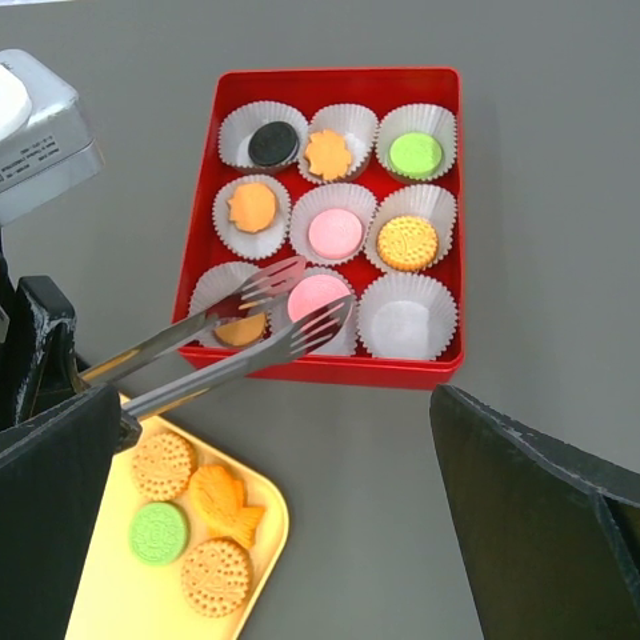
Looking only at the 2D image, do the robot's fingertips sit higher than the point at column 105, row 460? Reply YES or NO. YES.
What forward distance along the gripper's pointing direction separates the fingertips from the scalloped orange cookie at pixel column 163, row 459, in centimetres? Estimated 9.1 cm.
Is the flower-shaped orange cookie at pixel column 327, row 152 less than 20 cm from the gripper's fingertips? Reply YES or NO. NO
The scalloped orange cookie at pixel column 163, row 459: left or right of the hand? Left, as far as I can tell.
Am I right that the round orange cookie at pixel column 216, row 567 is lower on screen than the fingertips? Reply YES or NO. YES.
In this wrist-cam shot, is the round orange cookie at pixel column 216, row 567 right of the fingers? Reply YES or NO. NO
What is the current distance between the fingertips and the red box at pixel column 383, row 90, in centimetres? About 37.7 cm from the red box at pixel column 383, row 90.
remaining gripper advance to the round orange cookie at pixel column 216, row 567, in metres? About 0.021 m.
